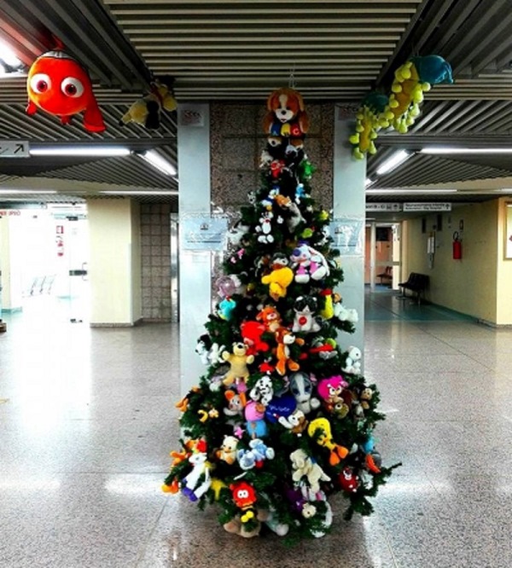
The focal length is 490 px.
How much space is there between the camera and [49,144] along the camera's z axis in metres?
4.68

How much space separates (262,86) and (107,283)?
6.84m

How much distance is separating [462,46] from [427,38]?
0.22 metres

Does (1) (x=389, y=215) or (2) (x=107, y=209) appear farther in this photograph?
(1) (x=389, y=215)

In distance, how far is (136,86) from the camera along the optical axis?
3139 mm

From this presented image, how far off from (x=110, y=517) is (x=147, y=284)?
24.7ft

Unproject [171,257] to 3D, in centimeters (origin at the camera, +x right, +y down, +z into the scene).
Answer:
(-170, -54, 991)

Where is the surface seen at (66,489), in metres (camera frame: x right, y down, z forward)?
(-1.15, 1.24, 2.96)

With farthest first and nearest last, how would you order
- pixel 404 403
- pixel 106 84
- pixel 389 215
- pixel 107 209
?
1. pixel 389 215
2. pixel 107 209
3. pixel 404 403
4. pixel 106 84

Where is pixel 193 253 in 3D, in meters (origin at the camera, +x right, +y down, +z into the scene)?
(-0.44, -0.21, 3.40)

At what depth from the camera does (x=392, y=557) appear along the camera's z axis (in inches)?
90.0

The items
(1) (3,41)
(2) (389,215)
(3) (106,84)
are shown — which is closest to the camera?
(1) (3,41)

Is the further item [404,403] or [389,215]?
[389,215]

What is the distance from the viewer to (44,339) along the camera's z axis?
8070 mm

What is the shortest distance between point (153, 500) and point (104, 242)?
7.04 meters

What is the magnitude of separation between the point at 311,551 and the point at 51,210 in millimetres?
10643

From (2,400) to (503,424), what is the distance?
4541mm

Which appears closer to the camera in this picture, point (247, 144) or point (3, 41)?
point (3, 41)

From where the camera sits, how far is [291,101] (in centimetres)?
271

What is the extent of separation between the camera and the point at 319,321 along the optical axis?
8.20 ft

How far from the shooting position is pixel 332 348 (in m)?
2.50

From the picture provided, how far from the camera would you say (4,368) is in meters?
6.08

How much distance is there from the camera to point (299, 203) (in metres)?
2.65
